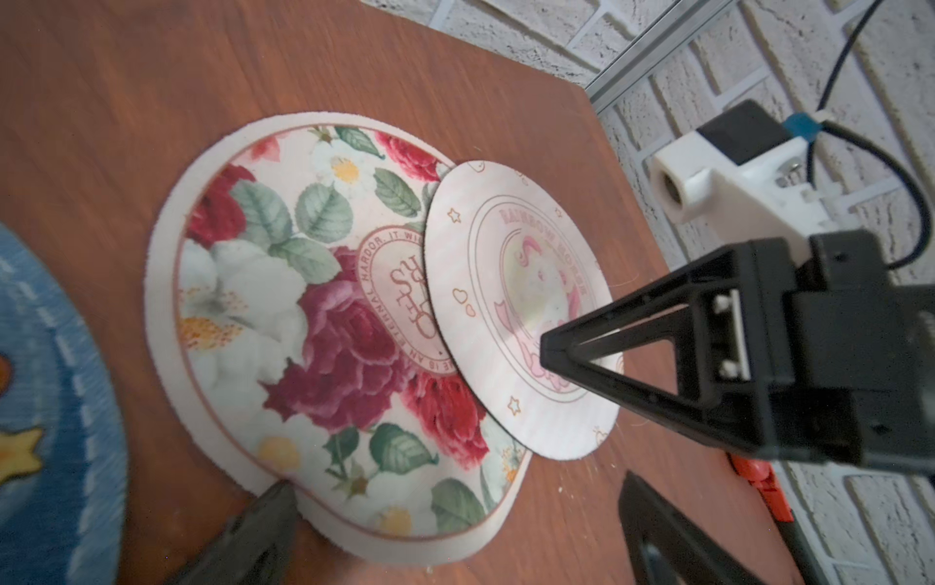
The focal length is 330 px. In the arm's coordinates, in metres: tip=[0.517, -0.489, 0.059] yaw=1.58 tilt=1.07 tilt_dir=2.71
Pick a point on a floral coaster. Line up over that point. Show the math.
Floral coaster: pixel (316, 388)
Spot straight below the gripper: (403, 481)
Offset right in the picture ≈ -0.036 m
Offset up in the picture ≈ 0.026 m
Picture right, in the arm's axes = (cos(yaw), sin(yaw)) = (cos(1.58), sin(1.58)) = (-0.009, 1.000)
Picture up, in the arm's axes = (-sin(yaw), cos(yaw)) = (-1.000, -0.009)
Move = offset right × picture right + offset up × picture up = -0.036 × (-0.009, 1.000) + 0.026 × (-1.000, -0.009) = (-0.026, -0.036) m
Target = tip + move = (0.517, -0.489) + (-0.026, -0.036) = (0.491, -0.525) m
Length of the move = √((-0.026)² + (-0.036)²) = 0.044 m
Lined up already (within 0.02 m)? 0.044 ≥ 0.02, so no
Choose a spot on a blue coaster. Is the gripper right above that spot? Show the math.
Blue coaster: pixel (76, 549)
Spot straight below the gripper: (403, 481)
Offset right in the picture ≈ -0.080 m
Offset up in the picture ≈ -0.011 m
Picture right, in the arm's axes = (cos(yaw), sin(yaw)) = (cos(1.58), sin(1.58)) = (-0.009, 1.000)
Picture up, in the arm's axes = (-sin(yaw), cos(yaw)) = (-1.000, -0.009)
Move = offset right × picture right + offset up × picture up = -0.080 × (-0.009, 1.000) + (-0.011) × (-1.000, -0.009) = (0.012, -0.080) m
Target = tip + move = (0.517, -0.489) + (0.012, -0.080) = (0.529, -0.569) m
Length of the move = √(0.012² + (-0.080)²) = 0.081 m
Lined up (within 0.02 m)? 0.081 ≥ 0.02, so no
